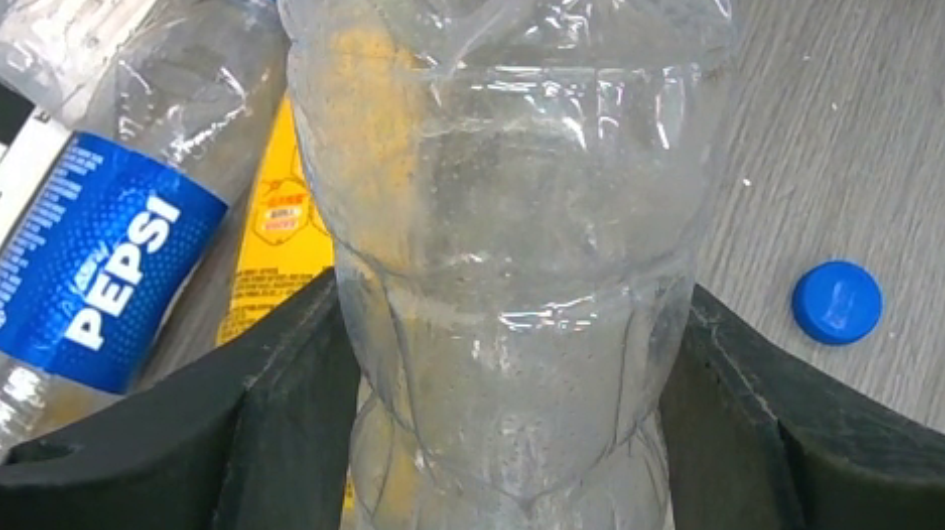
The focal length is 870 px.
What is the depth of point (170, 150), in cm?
30.2
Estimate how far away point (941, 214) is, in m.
0.337
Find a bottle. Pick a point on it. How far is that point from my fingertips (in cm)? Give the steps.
Where the fingertips would meet: at (500, 290), depth ≈ 14.9 cm
Bottle: at (512, 41), depth ≈ 9.4 cm
Forward = object depth - fingertip depth = 9.4 - 14.9 = -5.5 cm
Right of the fingertips ≈ 0.2 cm
Down from the fingertips ≈ -3.4 cm
Total distance = sqrt(forward^2 + right^2 + down^2) = sqrt((-5.5)^2 + 0.2^2 + (-3.4)^2) = 6.5 cm
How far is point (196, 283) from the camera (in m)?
0.335
